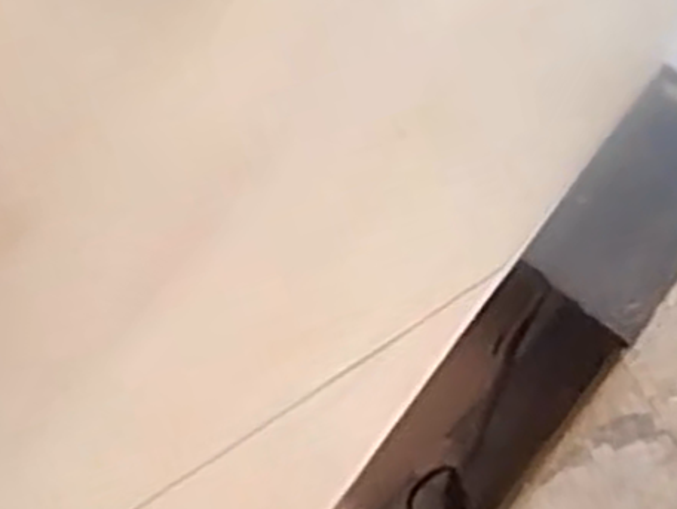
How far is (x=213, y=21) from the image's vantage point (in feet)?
1.693

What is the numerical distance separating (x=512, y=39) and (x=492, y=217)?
84mm

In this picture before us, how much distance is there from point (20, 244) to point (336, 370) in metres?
0.147

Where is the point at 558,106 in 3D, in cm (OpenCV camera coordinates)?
(10.0, -6.7, 51.1)

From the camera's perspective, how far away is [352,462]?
48.8 centimetres

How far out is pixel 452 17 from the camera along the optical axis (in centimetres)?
51.0

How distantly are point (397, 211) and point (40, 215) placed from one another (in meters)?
0.155

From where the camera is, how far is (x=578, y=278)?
1.732 ft

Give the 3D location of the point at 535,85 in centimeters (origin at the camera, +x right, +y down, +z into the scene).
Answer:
(8.9, -7.7, 51.1)

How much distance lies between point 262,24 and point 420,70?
0.076 metres

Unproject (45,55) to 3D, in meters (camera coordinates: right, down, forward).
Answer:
(-0.132, -0.090, 0.509)

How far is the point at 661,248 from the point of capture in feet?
1.726

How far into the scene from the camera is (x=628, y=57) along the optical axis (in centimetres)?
52.1

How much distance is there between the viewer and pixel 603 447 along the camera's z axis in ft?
1.680

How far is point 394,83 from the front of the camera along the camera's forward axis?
50.5cm

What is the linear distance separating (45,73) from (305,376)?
17.8 cm

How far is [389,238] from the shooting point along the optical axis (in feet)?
1.624
